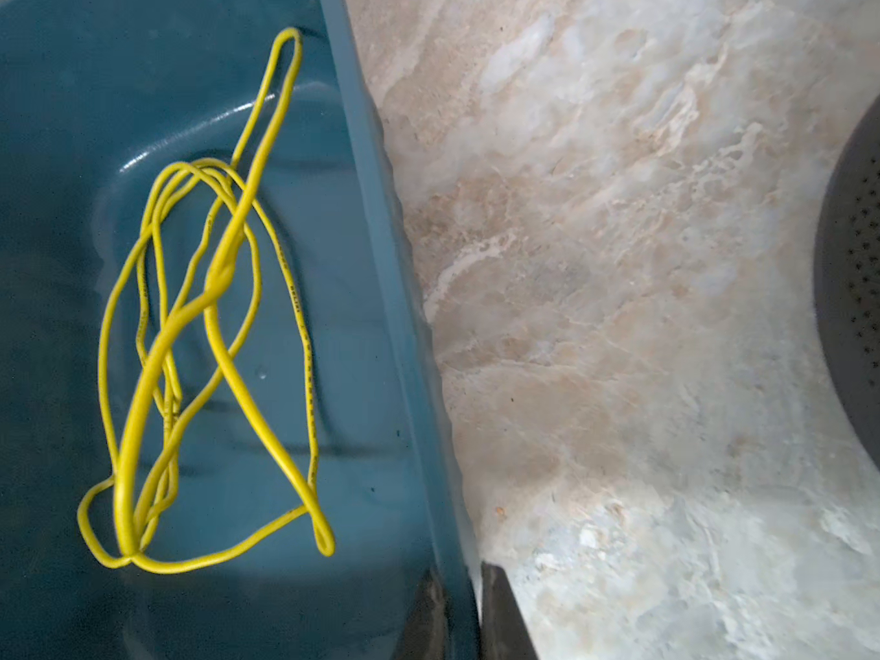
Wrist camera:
[request] For the blue bin located at <95, 78> to come late in a sideways sweep across the picture, which side should the sweep start on, left or right?
[reply] right
[request] If the camera had to dodge the blue bin located at <95, 78>, which way should it dodge, left or right?
[reply] right
